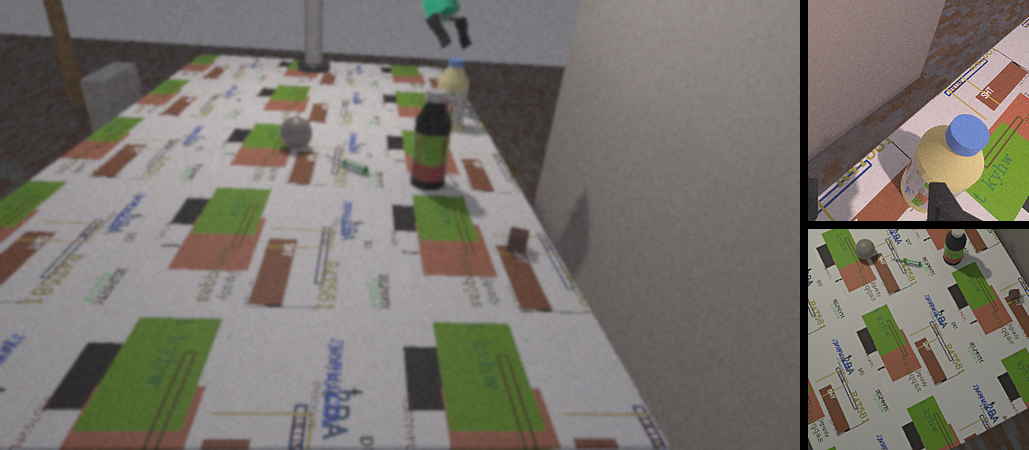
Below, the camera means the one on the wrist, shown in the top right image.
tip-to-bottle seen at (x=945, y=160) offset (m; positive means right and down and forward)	[0.05, 0.00, 0.06]
